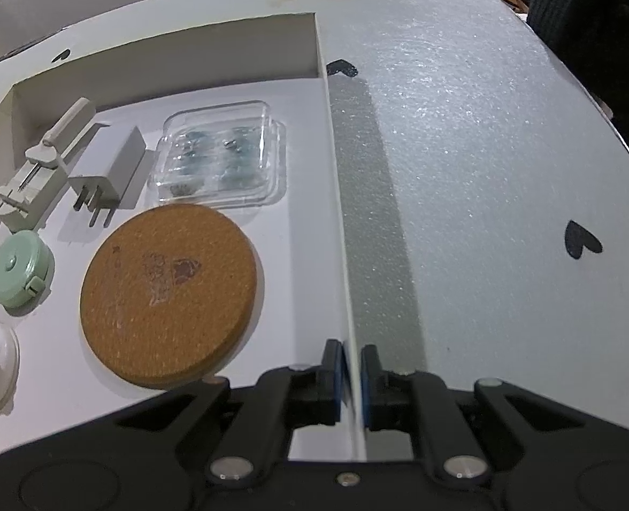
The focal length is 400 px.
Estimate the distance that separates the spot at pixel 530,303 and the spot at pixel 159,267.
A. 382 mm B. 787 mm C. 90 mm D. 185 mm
D. 185 mm
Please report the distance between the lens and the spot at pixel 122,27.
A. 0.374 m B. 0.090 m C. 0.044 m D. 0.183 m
A. 0.374 m
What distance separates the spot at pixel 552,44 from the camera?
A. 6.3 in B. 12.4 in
B. 12.4 in
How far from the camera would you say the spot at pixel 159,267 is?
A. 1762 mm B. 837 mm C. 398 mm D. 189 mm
D. 189 mm
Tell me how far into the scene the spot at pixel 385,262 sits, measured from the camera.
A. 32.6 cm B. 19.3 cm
B. 19.3 cm
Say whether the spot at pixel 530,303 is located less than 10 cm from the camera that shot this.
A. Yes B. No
B. No
